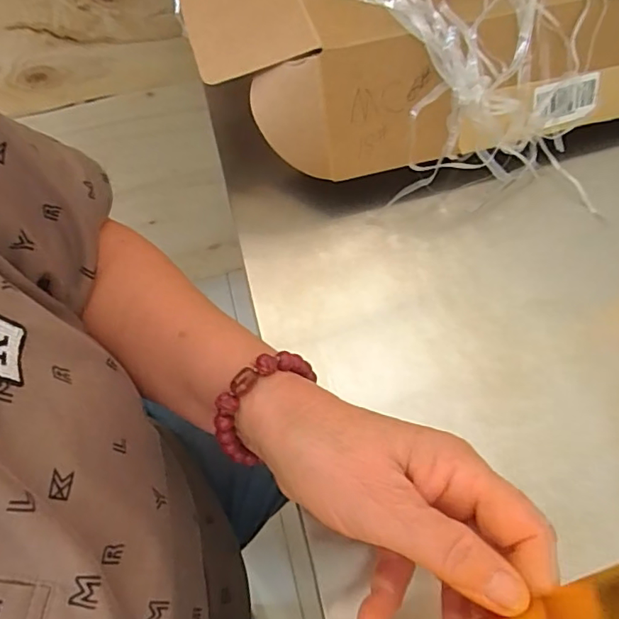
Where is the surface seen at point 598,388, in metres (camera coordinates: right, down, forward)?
(0.173, 0.047, 0.324)

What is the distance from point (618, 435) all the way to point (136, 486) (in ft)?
0.882

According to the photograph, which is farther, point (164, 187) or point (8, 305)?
point (164, 187)

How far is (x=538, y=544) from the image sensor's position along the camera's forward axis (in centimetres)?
20.9

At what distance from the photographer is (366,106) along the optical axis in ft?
1.111

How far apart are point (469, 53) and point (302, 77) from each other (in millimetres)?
101

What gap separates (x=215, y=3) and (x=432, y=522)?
36.0 centimetres

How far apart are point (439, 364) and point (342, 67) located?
193 mm

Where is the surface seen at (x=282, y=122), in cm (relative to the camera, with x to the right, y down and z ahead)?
(-1.9, -12.7, 35.1)

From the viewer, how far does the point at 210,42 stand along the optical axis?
0.359m

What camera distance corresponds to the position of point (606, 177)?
1.324 feet

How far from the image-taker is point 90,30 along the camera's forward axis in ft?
1.845

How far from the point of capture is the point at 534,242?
371 millimetres

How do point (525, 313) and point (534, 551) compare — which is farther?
point (525, 313)

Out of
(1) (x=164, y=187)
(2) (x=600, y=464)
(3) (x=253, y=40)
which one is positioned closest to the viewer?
(2) (x=600, y=464)

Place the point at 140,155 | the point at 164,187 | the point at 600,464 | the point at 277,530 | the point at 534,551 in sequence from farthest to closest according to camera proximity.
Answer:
the point at 277,530 > the point at 164,187 > the point at 140,155 > the point at 600,464 > the point at 534,551

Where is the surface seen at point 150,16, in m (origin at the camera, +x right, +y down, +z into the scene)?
(-0.176, -0.324, 0.567)

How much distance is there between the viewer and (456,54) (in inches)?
12.04

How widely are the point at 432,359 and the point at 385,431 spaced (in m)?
0.114

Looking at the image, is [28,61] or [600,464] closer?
[600,464]

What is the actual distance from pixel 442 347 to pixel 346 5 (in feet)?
0.718

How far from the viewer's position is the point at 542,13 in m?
0.332

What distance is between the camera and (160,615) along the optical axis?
0.805 ft
